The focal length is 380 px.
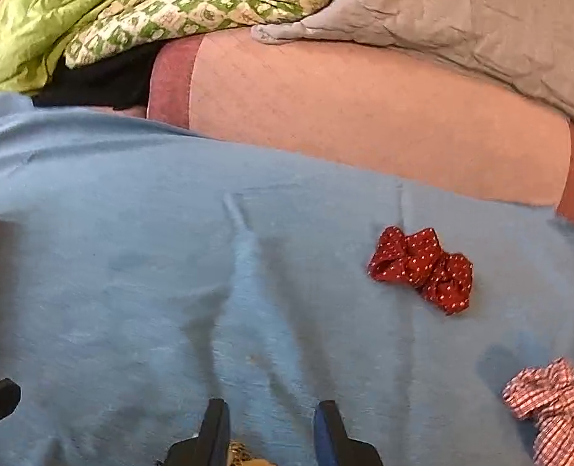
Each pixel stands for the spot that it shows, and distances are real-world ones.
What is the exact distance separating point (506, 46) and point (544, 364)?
1.626 ft

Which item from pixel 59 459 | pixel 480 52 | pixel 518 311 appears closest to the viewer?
pixel 59 459

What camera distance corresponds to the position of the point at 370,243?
1.172 feet

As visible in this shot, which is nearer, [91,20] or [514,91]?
[514,91]

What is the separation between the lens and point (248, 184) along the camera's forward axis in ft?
1.403

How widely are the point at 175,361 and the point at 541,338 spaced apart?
0.995ft

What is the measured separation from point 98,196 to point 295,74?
34.1cm

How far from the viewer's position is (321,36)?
20.82 inches

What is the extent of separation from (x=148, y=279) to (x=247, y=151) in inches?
11.89

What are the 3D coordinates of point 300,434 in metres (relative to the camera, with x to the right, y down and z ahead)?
(0.008, 0.106, 0.180)

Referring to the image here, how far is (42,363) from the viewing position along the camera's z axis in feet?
0.620

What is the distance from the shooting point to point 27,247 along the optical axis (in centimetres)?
28.4

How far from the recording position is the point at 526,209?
0.522 meters

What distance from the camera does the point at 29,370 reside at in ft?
0.600

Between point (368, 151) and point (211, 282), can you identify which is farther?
point (368, 151)

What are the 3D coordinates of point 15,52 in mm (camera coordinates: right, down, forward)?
(-497, -381, 529)

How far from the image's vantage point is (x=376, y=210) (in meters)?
0.420
